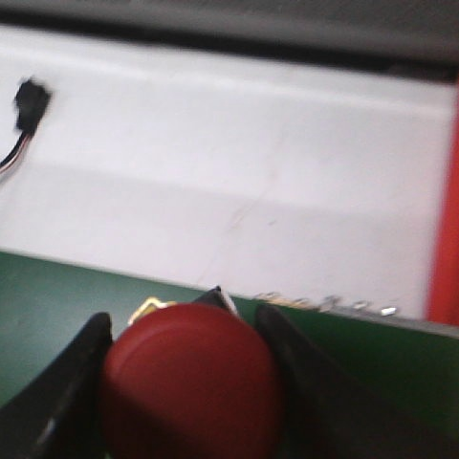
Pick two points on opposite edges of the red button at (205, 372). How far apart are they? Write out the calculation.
True size ≈ 3.2 cm
Opposite edges: (101, 372), (276, 372)
Apparent size = 276 - 101 = 175 px
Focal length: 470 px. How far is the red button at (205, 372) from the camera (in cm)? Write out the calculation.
Depth = focal length · true size / apparent size = 470 · 3.2 / 175 = 8.6 cm
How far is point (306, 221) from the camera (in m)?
0.314
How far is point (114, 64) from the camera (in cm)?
36.5
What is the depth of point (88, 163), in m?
0.346
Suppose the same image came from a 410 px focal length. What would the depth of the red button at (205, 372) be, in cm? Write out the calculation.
Depth = focal length · true size / apparent size = 410 · 3.2 / 175 = 7.5 cm
